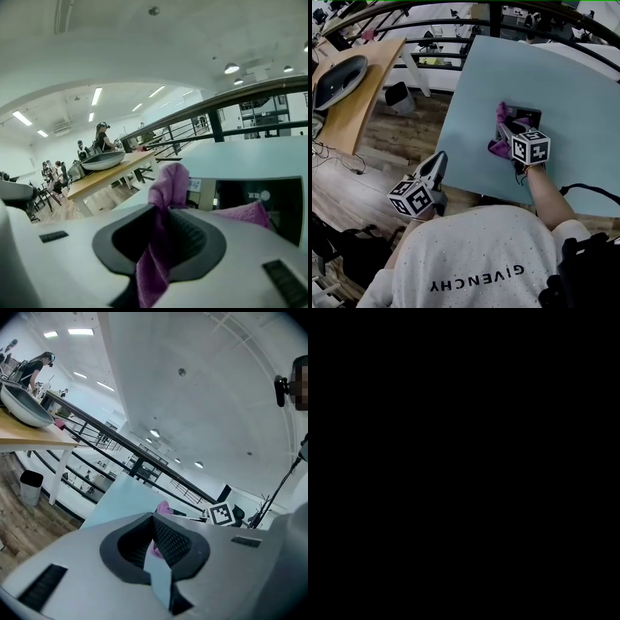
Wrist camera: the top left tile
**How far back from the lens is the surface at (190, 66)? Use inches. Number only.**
109.0

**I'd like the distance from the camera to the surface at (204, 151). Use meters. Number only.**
0.486

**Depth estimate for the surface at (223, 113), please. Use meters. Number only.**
5.339

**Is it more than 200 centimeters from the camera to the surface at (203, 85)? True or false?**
True

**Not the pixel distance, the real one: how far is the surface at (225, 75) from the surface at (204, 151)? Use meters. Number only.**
5.999

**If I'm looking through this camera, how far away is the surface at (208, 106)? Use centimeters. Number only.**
55.5

